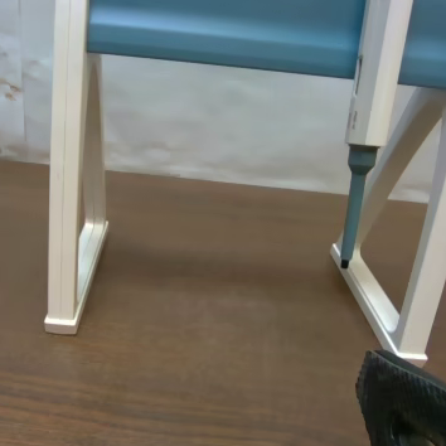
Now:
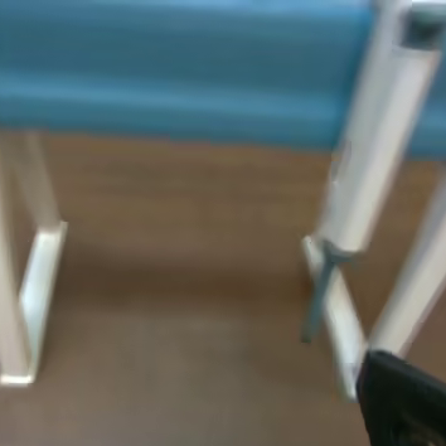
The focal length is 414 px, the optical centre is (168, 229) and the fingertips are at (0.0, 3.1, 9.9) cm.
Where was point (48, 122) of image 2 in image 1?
[130, 48]
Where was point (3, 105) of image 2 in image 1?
[99, 32]
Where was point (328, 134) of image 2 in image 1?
[346, 62]
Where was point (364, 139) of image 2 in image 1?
[374, 45]
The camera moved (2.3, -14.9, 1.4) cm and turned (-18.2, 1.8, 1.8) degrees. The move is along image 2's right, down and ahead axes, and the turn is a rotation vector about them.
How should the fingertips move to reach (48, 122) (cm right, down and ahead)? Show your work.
In image 1: (130, 48)
Lens distortion: small
With the camera's turn undone = (130, 48) rotated by (18.2, -1.8, -1.8) degrees = (97, -141)
Shift in y = -141 − 122 = -263 px
Pixels from centre = -141 − 229 = -370 px
Depth = (focal length × move down − pixels from centre × move ahead) / shift = (414 × (-14.9) − (-370) × 1.4) / (-263) = (-6168.6 − (-518)) / (-263) = -5650.6 / (-263) = 21.5 cm
Right of the camera = (x − centre x) × depth / focal length = (48 − 168) × 21.5 / 414 = -6.2 cm
Down from the camera = (y − centre y) × depth / focal length = (122 − 229) × 21.5 / 414 = -5.6 cm
Offset = (right, down, depth) − fingertips = (-6.2, -5.6, 21.5) − (0.0, 3.1, 9.9) = (-6.2, -8.7, 11.6) cm
Between the fingers? no
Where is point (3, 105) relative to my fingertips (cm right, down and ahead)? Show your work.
In image 1: (99, 32)
Lens distortion: small
With the camera's turn undone = (99, 32) rotated by (18.2, -1.8, -1.8) degrees = (56, -165)
Shift in y = -165 − 105 = -270 px
Pixels from centre = -165 − 229 = -394 px
Depth = (focal length × move down − pixels from centre × move ahead) / shift = (414 × (-14.9) − (-394) × 1.4) / (-270) = (-6168.6 − (-551.6)) / (-270) = -5617 / (-270) = 20.8 cm
Right of the camera = (x − centre x) × depth / focal length = (3 − 168) × 20.8 / 414 = -8.3 cm
Down from the camera = (y − centre y) × depth / focal length = (105 − 229) × 20.8 / 414 = -6.2 cm
Offset = (right, down, depth) − fingertips = (-8.3, -6.2, 20.8) − (0.0, 3.1, 9.9) = (-8.3, -9.3, 10.9) cm
Between the fingers? no
